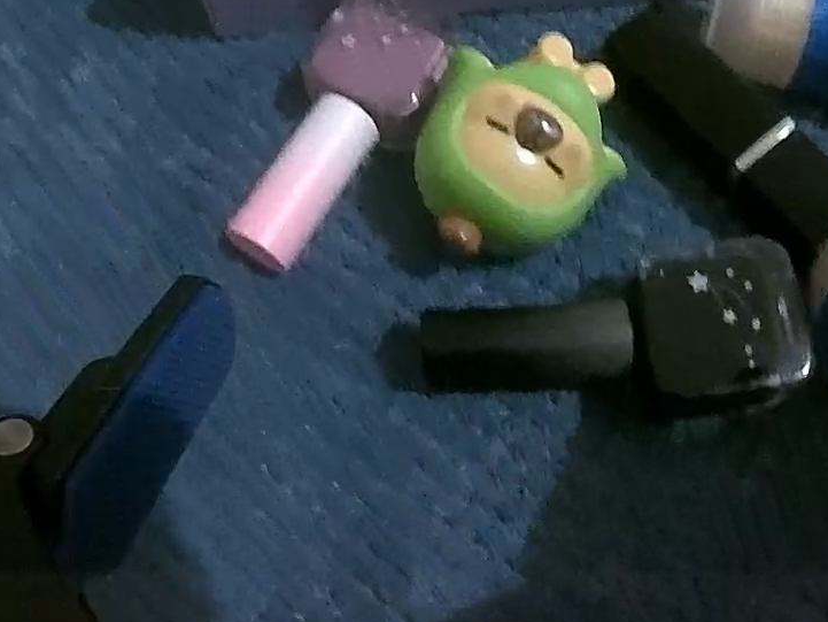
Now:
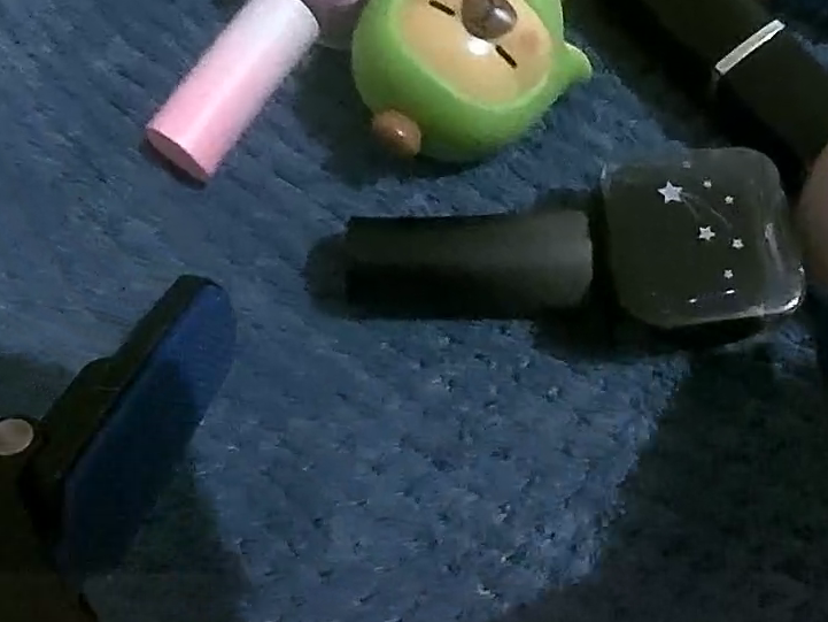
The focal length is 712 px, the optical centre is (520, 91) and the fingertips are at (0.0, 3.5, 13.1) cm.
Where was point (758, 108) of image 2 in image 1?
[773, 197]
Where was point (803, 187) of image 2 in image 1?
[812, 271]
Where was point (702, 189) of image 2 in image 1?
[725, 276]
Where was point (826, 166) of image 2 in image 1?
out of view
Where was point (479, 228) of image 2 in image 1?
[531, 315]
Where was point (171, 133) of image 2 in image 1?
[250, 234]
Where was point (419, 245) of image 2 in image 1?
[479, 331]
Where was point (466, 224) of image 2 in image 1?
[520, 312]
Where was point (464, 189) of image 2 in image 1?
[515, 277]
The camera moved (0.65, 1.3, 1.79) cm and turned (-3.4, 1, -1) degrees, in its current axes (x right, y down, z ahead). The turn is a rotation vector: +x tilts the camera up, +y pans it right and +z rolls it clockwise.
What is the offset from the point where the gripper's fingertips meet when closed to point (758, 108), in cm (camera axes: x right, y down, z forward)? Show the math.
In image 1: (773, 197)
Lens distortion: too large to triangulate
Depth by eye ≈ 13.7 cm
Right of the camera ≈ 4.8 cm
Down from the camera ≈ 0.4 cm
From the fingertips = (right, down, depth) - fingertips = (4.8, 0.4, 13.7) - (0.0, 3.5, 13.1) = (4.8, -3.1, 0.6) cm
Would the fingertips close on that exact spot? no
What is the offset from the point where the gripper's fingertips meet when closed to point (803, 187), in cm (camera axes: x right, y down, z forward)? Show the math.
In image 1: (812, 271)
Lens distortion: too large to triangulate
Depth by eye ≈ 13.1 cm
Right of the camera ≈ 5.5 cm
Down from the camera ≈ 1.9 cm
From the fingertips = (right, down, depth) - fingertips = (5.5, 1.9, 13.1) - (0.0, 3.5, 13.1) = (5.5, -1.6, 0.0) cm
Would the fingertips close on that exact spot? no
